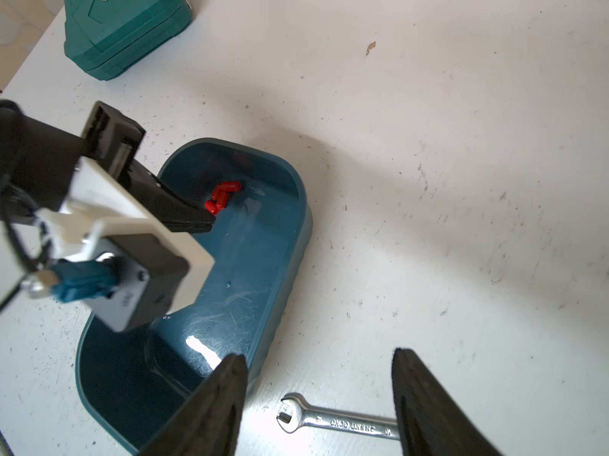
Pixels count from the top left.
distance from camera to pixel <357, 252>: 252mm
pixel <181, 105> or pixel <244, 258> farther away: Pixel <181, 105>
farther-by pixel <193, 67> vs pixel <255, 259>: 101mm
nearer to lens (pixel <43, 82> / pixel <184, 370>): Pixel <184, 370>
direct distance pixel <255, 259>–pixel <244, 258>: 14mm
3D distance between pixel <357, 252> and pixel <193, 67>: 350mm
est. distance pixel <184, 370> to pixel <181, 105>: 319mm
